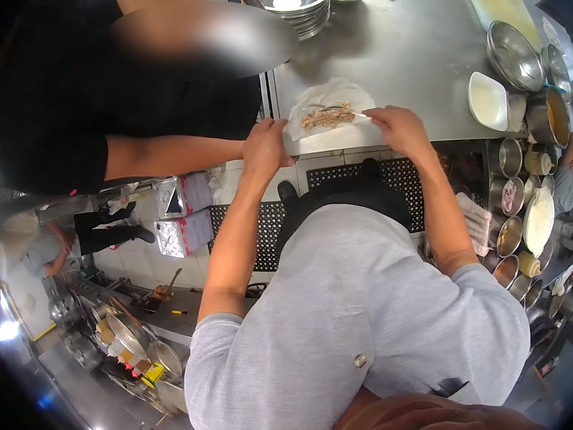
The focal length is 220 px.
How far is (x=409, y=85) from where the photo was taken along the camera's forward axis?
0.41m

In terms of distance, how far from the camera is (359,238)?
0.32m

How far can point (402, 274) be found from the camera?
22.4 cm

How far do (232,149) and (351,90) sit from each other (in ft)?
1.04

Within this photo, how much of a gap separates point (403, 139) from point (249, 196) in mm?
284

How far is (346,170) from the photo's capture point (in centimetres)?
128.5

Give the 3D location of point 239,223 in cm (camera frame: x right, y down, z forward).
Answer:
(-8.1, 1.5, 37.9)

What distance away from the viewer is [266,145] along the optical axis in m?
0.37

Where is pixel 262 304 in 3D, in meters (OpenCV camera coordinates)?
(-0.031, 0.111, 0.257)

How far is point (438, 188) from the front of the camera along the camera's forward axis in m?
0.31

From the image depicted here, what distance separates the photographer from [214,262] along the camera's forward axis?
0.37 metres

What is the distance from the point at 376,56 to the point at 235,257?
55.5cm

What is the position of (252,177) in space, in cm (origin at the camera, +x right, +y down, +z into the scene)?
(-6.1, -6.5, 38.1)

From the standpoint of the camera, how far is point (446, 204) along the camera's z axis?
1.009 ft

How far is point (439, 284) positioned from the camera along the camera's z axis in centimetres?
19.1
